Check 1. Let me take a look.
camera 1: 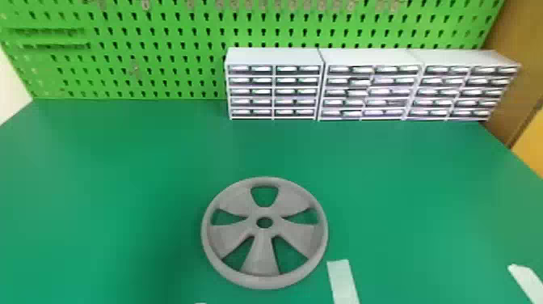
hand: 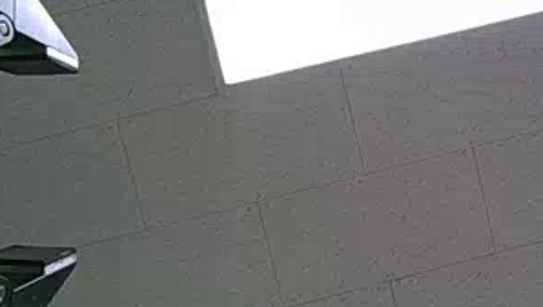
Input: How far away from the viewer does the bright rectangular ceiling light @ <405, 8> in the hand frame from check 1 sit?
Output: approx. 104.5 cm
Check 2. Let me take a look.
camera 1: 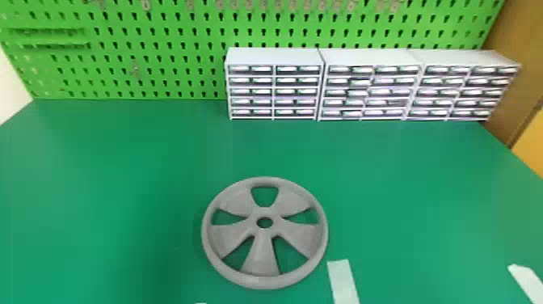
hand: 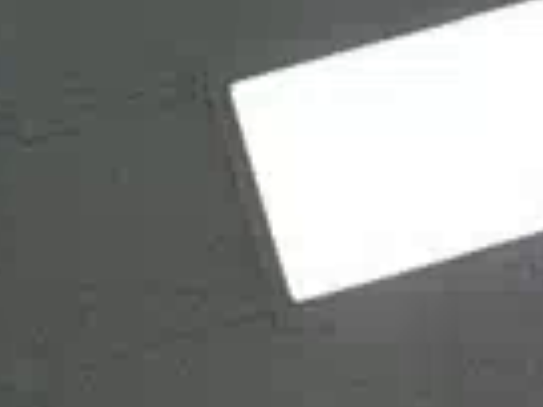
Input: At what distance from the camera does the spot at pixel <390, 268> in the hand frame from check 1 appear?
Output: approx. 106.6 cm
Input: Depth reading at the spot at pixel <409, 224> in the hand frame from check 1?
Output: approx. 106.7 cm
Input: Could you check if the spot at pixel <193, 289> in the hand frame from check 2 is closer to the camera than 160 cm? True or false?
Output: true
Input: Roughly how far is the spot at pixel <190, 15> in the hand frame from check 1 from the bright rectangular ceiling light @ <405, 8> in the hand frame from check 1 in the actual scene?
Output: approx. 55.4 cm
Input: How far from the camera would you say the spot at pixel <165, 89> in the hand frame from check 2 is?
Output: approx. 107.9 cm
